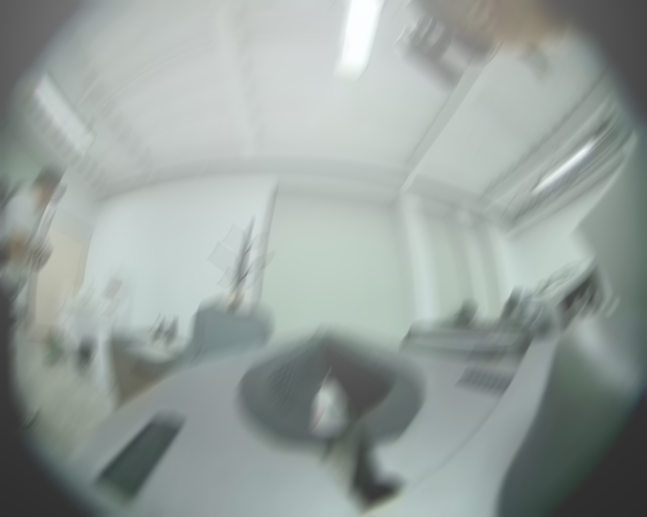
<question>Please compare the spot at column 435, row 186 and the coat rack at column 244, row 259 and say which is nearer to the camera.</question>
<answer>The coat rack at column 244, row 259</answer>
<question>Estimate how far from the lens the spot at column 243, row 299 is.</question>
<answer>Approximately 86 centimetres</answer>
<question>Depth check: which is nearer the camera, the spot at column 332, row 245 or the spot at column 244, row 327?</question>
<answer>The spot at column 244, row 327</answer>
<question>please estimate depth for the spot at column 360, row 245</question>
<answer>Approximately 164 centimetres</answer>
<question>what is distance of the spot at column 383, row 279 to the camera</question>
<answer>Approximately 155 centimetres</answer>
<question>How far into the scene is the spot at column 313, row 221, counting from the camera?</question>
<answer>Approximately 166 centimetres</answer>
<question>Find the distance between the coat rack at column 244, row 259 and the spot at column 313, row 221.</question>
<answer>Approximately 91 centimetres</answer>
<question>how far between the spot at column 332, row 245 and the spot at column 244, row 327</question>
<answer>Approximately 111 centimetres</answer>
